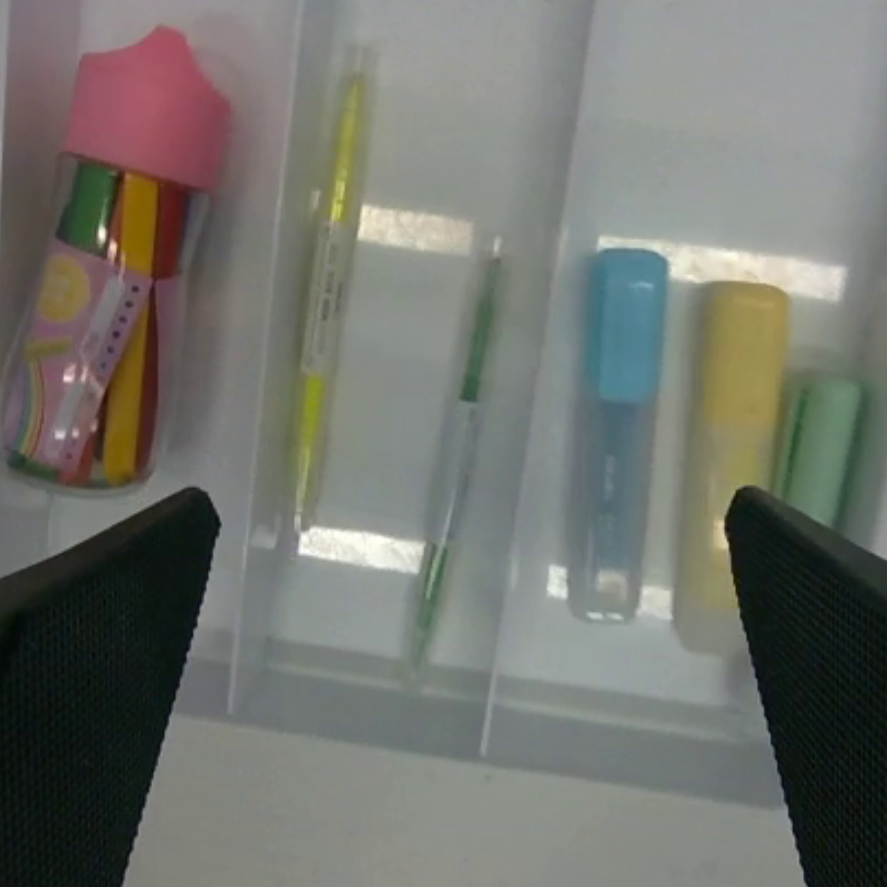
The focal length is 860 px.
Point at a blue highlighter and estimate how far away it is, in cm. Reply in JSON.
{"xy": [622, 347], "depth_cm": 25.6}
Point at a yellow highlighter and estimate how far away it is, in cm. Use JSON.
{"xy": [745, 315], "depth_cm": 25.3}
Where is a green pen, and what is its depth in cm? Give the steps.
Pixel: (462, 429)
Edges: (411, 672), (500, 253)
Span in the image = √((500 - 411)² + (672 - 253)²) = 428 px
Physical span ≈ 14.5 cm
Depth = focal length × physical span / span in the image = 860 × 14.5 / 428 = 29.1 cm
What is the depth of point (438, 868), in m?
0.308
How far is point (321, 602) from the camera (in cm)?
29.1
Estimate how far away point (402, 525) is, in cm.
28.5
